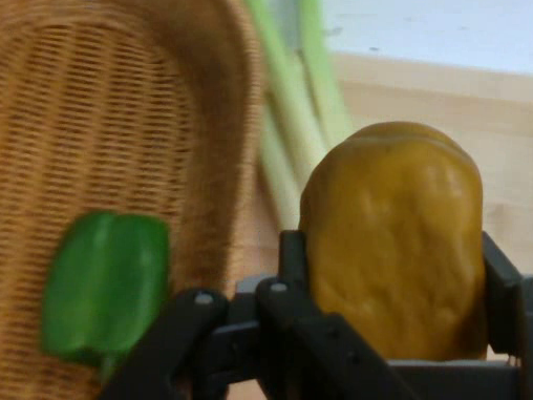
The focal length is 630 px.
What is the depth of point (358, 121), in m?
0.425
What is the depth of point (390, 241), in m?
0.150
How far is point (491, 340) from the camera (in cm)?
15.0
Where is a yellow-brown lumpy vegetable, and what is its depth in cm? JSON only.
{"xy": [393, 238], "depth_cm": 15.0}
